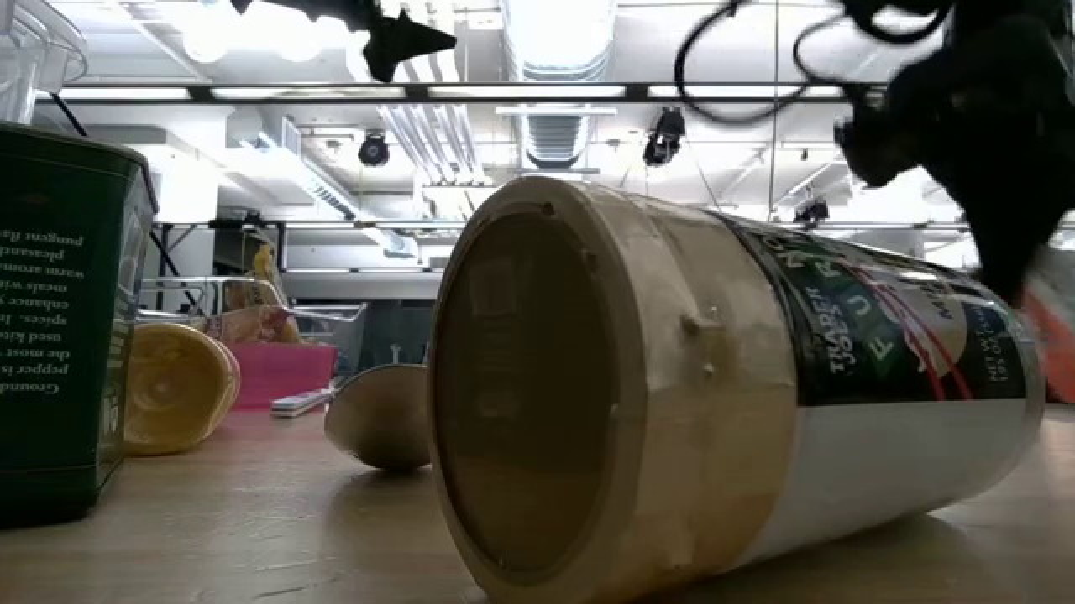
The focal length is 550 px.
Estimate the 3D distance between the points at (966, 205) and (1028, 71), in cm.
8.6
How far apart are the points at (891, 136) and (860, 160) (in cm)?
2.3
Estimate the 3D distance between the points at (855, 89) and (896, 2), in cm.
4.8
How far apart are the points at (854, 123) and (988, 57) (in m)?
0.092
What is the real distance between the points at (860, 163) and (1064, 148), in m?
0.102
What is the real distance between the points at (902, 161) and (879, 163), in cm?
1.6
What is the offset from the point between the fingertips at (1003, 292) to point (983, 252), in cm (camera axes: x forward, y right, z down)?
0.1, -1.0, -2.2
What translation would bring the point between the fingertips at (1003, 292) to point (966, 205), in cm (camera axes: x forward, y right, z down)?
0.3, -1.7, -4.7
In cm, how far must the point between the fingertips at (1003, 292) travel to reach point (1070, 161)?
7.0
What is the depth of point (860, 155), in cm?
34.2
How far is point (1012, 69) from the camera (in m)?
0.231
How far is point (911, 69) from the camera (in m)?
0.263
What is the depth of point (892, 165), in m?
0.358
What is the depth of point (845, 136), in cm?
34.5
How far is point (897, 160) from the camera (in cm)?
35.3
